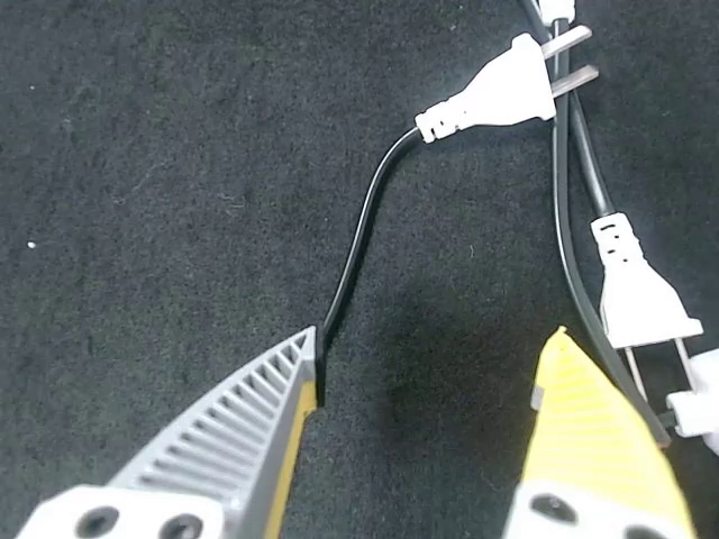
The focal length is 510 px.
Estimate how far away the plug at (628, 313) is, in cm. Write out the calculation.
True size ≈ 2.1 cm
Endpoints: (604, 328), (672, 287)
Apparent size = √((672 − 604)² + (328 − 287)²) = 79 px
Depth = focal length × true size ÷ apparent size = 510 × 2.1 ÷ 79 = 13.6 cm
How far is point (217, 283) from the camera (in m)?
0.164
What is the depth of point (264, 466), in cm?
8.4
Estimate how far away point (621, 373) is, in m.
0.134
